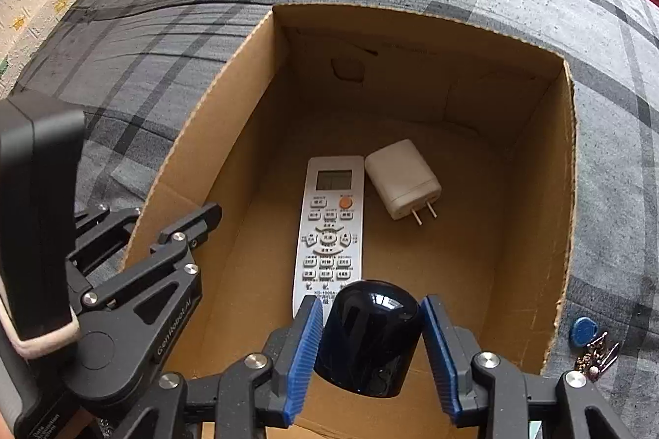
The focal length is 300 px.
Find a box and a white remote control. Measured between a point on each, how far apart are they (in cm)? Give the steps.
Box: at (322, 78), depth ~ 24.4 cm
White remote control: at (332, 206), depth ~ 22.4 cm
Offset in the image plane ~ 11.8 cm
Depth offset = 24.4 - 22.4 = 2.0 cm
Total distance = sqrt(offset in the image plane**2 + depth offset**2) = sqrt(11.8**2 + 2.0**2) = 12.0 cm
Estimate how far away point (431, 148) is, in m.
0.253
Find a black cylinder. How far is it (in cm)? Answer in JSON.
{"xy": [373, 326], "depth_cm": 9.7}
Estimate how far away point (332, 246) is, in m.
0.210
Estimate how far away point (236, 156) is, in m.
0.202
